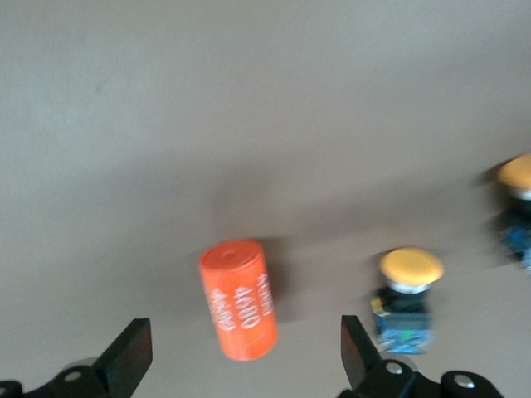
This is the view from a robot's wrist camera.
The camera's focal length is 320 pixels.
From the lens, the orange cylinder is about 0.21 m away.
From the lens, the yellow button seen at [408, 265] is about 0.23 m away.
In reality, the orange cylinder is 0.04 m wide.
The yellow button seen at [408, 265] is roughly 0.04 m across.
